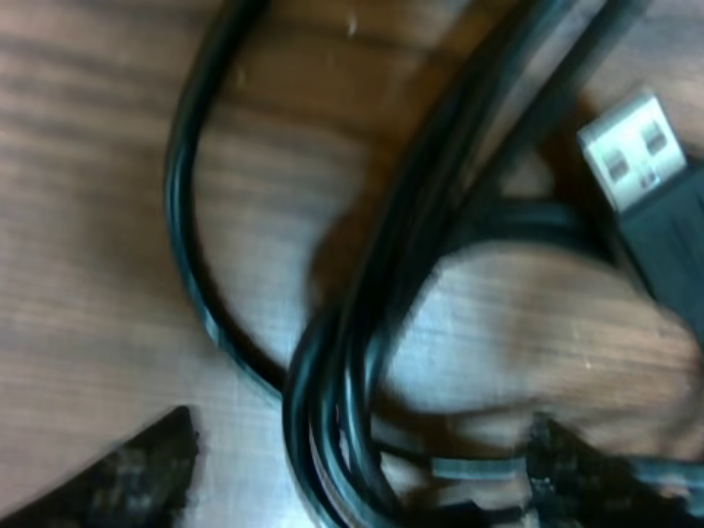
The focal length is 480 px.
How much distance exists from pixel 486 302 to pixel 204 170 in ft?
0.197

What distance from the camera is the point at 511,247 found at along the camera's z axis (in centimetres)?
9.0

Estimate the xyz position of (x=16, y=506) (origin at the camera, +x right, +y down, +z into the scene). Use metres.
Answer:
(-0.095, 0.069, 0.137)

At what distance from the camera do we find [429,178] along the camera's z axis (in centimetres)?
8.0

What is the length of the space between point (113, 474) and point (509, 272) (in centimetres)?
7.5

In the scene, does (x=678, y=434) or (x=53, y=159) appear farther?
(x=678, y=434)

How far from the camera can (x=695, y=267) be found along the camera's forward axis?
73 millimetres

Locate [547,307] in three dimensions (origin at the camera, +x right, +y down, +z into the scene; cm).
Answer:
(4.0, 0.9, 9.7)

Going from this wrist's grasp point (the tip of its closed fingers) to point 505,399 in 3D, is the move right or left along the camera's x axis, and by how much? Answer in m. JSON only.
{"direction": "right", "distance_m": 0.034}

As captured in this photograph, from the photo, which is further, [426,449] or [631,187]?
[426,449]

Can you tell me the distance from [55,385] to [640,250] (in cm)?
12.5

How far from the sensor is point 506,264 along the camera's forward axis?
0.303 feet

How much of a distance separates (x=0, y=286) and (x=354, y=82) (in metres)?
0.084

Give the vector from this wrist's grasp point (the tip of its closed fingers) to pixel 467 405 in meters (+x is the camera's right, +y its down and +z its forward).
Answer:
(0.025, -0.001, 0.016)

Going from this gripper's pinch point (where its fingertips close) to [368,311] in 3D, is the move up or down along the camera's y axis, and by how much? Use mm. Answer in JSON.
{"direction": "up", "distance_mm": 25}

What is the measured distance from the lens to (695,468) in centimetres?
10.3

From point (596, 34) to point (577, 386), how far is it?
74 millimetres

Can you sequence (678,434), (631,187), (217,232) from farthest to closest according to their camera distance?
(678,434) → (217,232) → (631,187)

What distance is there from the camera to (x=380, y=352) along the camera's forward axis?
90 millimetres

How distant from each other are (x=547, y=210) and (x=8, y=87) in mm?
94

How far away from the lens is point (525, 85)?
7.6 cm

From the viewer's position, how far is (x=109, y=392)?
114 mm

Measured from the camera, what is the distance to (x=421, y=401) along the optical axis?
11.1 centimetres

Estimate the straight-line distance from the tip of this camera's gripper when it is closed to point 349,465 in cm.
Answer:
1.2

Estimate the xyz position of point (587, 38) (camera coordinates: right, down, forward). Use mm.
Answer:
(36, -35, 72)

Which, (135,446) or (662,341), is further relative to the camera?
(662,341)

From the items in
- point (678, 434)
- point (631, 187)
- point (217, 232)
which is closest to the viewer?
point (631, 187)
